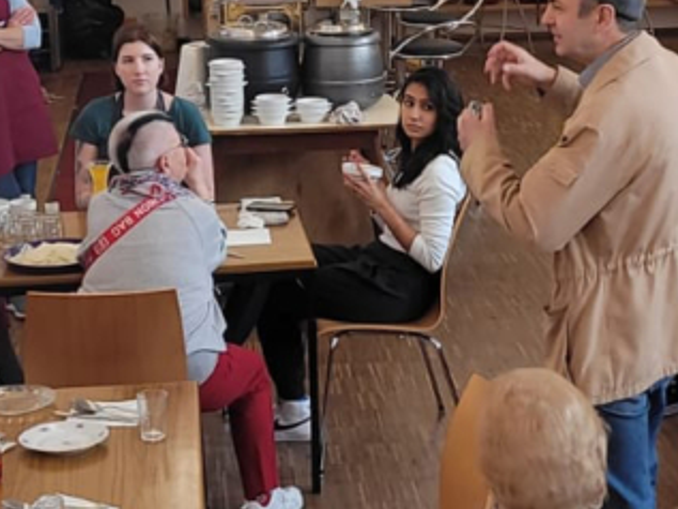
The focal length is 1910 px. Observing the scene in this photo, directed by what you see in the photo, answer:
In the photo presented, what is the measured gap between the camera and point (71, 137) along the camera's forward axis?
6.96 m

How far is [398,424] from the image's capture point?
6.17 m

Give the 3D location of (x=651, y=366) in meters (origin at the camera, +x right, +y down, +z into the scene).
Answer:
(0.70, 0.25, 4.26)

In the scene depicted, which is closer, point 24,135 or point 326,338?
point 326,338

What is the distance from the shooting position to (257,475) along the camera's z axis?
5.26 meters

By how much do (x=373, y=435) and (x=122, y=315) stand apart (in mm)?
1534

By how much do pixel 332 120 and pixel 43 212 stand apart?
1.68 metres

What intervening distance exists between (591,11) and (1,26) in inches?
154

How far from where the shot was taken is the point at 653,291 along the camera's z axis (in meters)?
4.22

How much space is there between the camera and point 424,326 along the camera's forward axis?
5750 mm

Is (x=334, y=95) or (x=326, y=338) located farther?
(x=334, y=95)

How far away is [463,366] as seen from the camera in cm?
676

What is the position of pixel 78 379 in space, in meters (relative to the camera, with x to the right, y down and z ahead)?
(-0.65, 0.31, 4.84)

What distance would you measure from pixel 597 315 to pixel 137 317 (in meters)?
1.19

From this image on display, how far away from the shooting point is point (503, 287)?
7.67 meters

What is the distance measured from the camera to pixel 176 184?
199 inches

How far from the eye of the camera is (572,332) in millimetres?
4262

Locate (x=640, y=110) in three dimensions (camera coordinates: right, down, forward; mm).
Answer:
(641, -307, 4021)

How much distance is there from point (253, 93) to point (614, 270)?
3606 mm

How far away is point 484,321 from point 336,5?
96.6 inches

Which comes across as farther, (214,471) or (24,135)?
(24,135)
